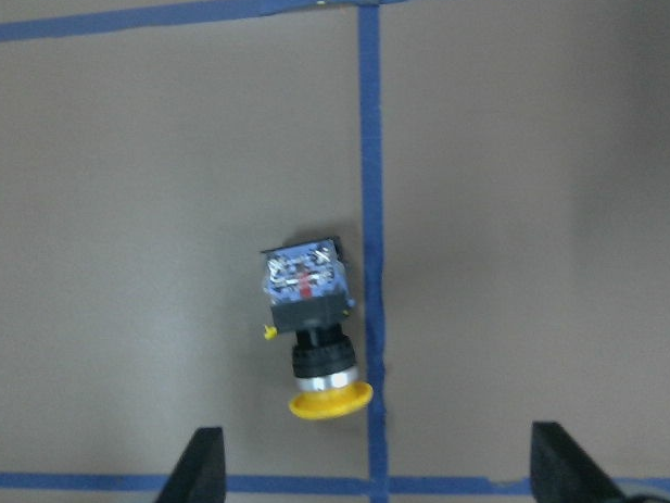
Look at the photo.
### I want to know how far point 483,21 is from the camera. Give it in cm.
Approximately 23.6 cm.

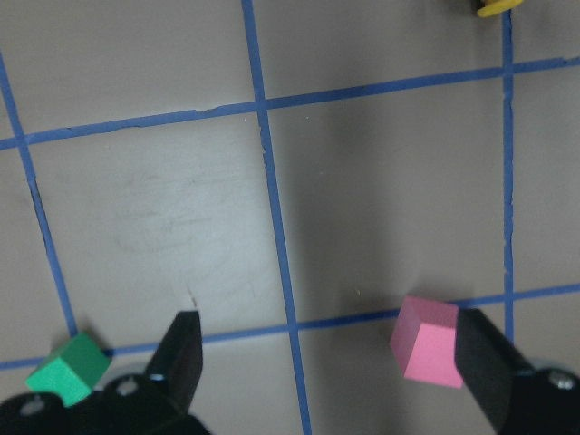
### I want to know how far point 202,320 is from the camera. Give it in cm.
Approximately 44.9 cm.

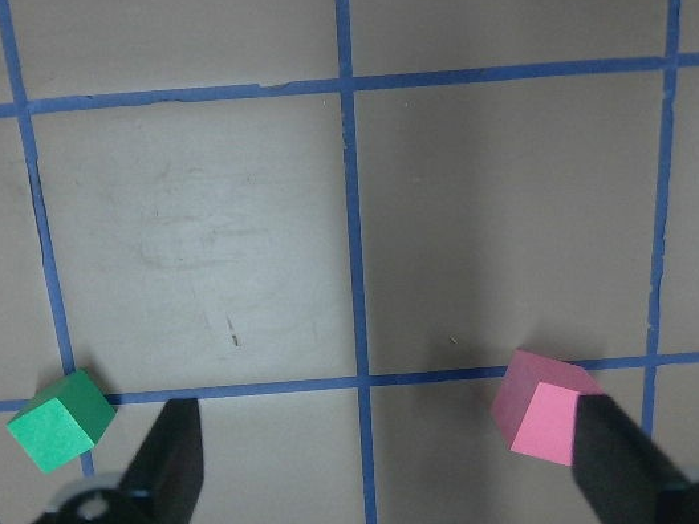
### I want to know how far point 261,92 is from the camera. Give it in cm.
Approximately 45.1 cm.

